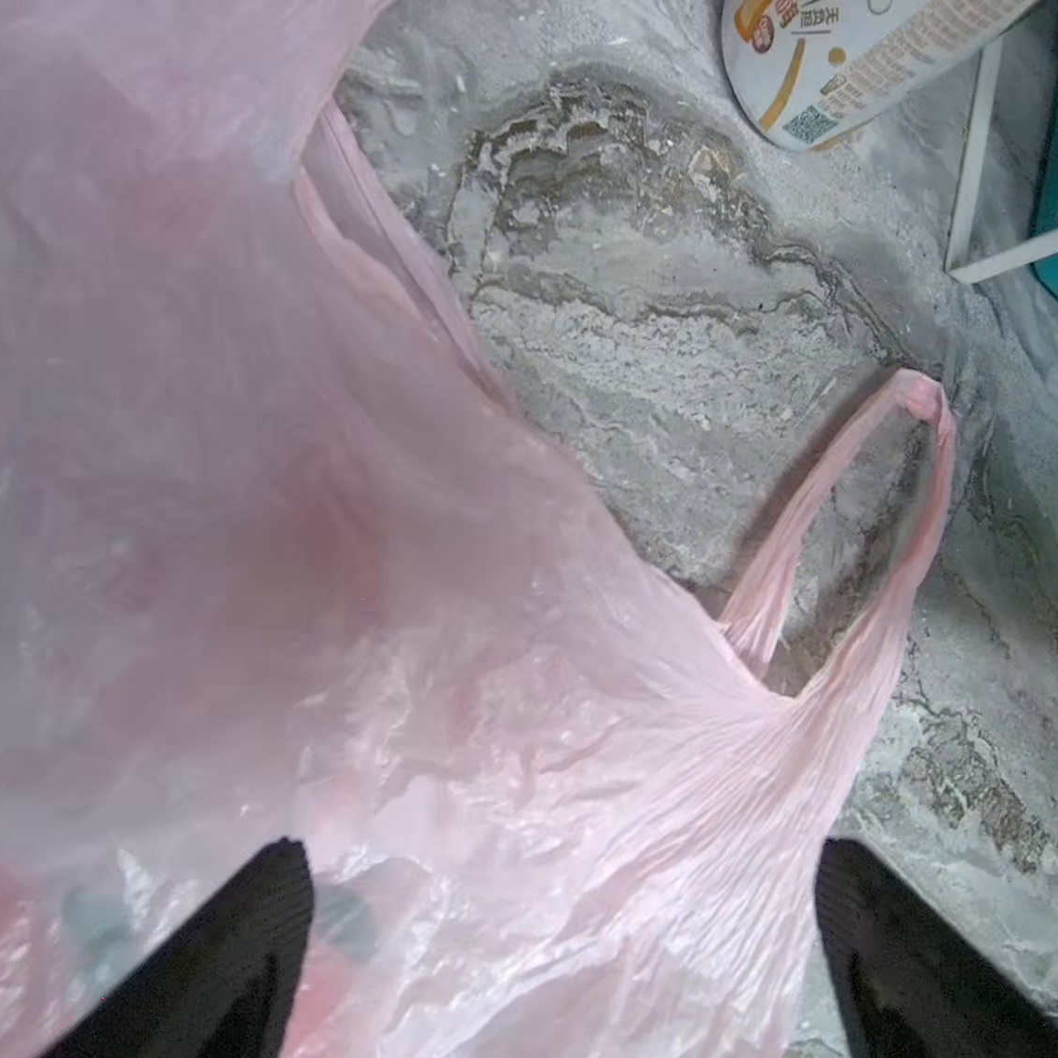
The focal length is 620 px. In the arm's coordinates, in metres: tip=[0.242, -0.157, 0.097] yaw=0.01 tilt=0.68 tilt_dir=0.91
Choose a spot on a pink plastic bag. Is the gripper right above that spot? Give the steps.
Pink plastic bag: pixel (157, 572)
Where the gripper would land: (422, 740)
Gap right in the picture ≈ -0.062 m
Gap up in the picture ≈ 0.043 m
Picture right, in the arm's axes = (cos(yaw), sin(yaw)) = (cos(0.01), sin(0.01)) = (1.000, 0.010)
Picture up, in the arm's axes = (-sin(yaw), cos(yaw)) = (-0.010, 1.000)
Move = gap right · picture right + gap up · picture up = -0.062 · (1.000, 0.010) + 0.043 · (-0.010, 1.000) = (-0.062, 0.042) m
Target = tip + move = (0.242, -0.157) + (-0.062, 0.042) = (0.180, -0.115) m
Length of the move = √((-0.062)² + 0.042²) = 0.075 m
Lined up (within 0.02 m)? 0.075 ≥ 0.02, so no
